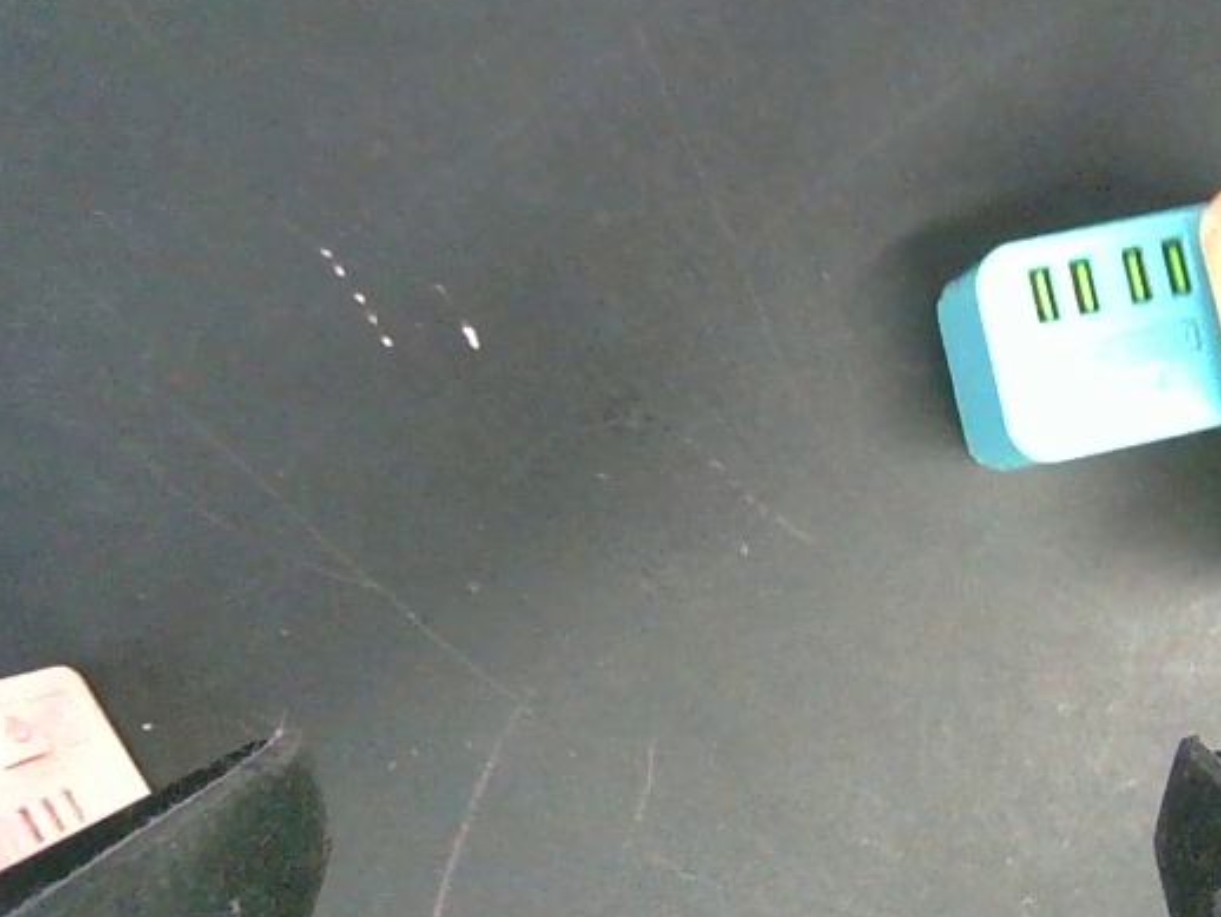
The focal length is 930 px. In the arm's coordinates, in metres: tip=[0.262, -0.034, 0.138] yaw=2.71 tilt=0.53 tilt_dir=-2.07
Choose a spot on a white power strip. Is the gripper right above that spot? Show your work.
White power strip: pixel (57, 767)
Where the gripper would land: (722, 649)
Gap right in the picture ≈ -0.144 m
Gap up in the picture ≈ -0.024 m
Picture right, in the arm's axes = (cos(yaw), sin(yaw)) = (cos(2.71), sin(2.71)) = (-0.908, 0.418)
Picture up, in the arm's axes = (-sin(yaw), cos(yaw)) = (-0.418, -0.908)
Move = gap right * picture right + gap up * picture up = -0.144 * (-0.908, 0.418) + (-0.024) * (-0.418, -0.908) = (0.141, -0.038) m
Goal = tip + move = (0.262, -0.034) + (0.141, -0.038) = (0.403, -0.072) m
Distance to move = sqrt(0.141^2 + (-0.038)^2) = 0.146 m
Lined up (within 0.02 m)? 0.146 >= 0.02, so no
